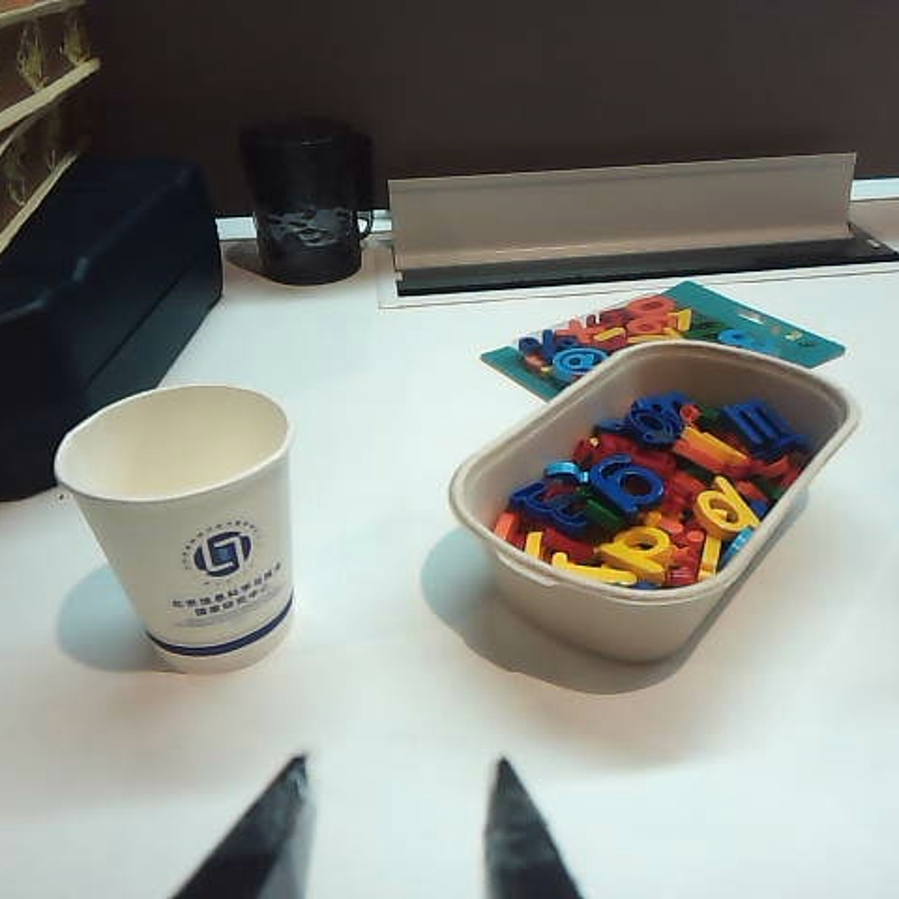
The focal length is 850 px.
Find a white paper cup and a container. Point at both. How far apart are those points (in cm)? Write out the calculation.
White paper cup: at (173, 472), depth ≈ 31.8 cm
Container: at (618, 622), depth ≈ 28.4 cm
Gap in the image plane ≈ 16.8 cm
Depth gap = 31.8 − 28.4 = 3.4 cm
Straight-line distance = √(gap in the image plane² + depth gap²) = √(16.8² + 3.4²) = 17.1 cm
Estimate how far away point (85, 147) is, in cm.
60.1
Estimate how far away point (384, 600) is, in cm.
33.9
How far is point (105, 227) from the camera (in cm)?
45.1
